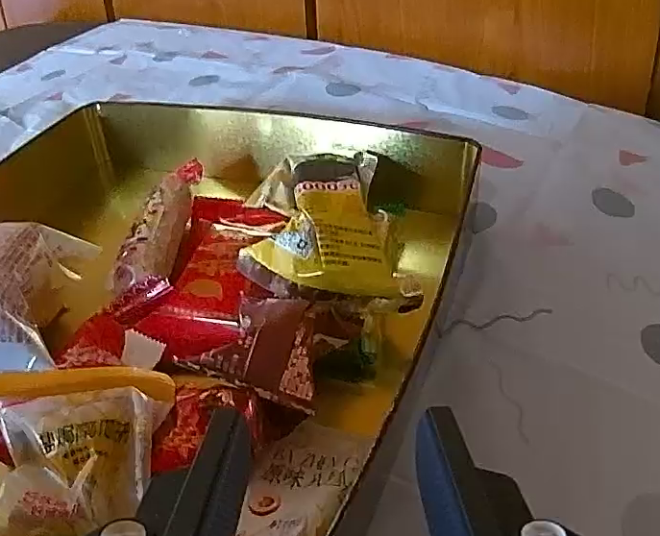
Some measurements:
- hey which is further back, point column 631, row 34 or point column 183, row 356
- That would be point column 631, row 34.
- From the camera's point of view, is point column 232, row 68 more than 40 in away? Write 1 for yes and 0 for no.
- 0
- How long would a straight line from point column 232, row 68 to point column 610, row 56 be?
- 14.0 in
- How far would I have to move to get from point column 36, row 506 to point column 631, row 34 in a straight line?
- Close to 21.2 in.
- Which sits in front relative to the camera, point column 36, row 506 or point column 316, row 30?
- The nearer one is point column 36, row 506.
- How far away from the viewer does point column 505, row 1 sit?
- 19.5 in.
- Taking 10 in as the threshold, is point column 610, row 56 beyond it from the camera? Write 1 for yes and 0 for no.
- 1
